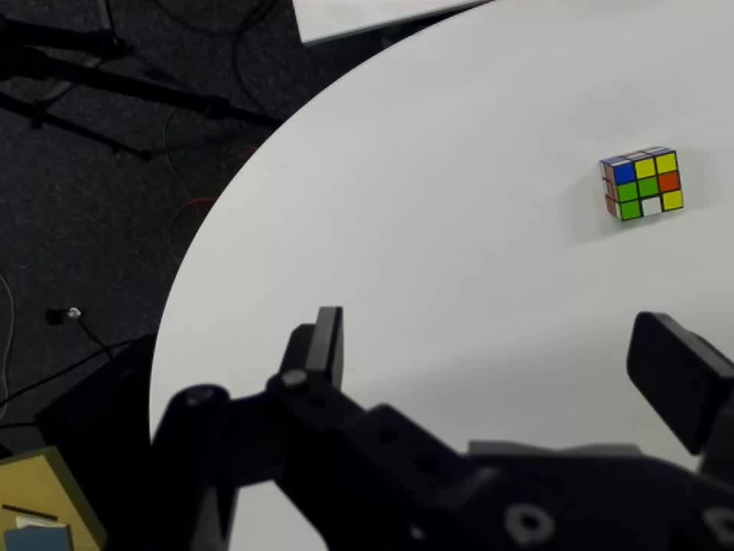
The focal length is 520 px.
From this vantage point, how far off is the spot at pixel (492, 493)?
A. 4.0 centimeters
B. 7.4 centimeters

B. 7.4 centimeters

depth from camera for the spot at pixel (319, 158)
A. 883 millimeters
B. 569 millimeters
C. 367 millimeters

B. 569 millimeters

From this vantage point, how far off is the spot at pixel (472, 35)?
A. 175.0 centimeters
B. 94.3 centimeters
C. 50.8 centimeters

C. 50.8 centimeters

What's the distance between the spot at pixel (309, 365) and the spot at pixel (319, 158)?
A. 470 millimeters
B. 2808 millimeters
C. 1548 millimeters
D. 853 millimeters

A. 470 millimeters

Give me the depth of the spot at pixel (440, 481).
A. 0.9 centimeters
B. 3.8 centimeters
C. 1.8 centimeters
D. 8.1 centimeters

D. 8.1 centimeters

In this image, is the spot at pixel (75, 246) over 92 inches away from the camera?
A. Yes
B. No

B. No

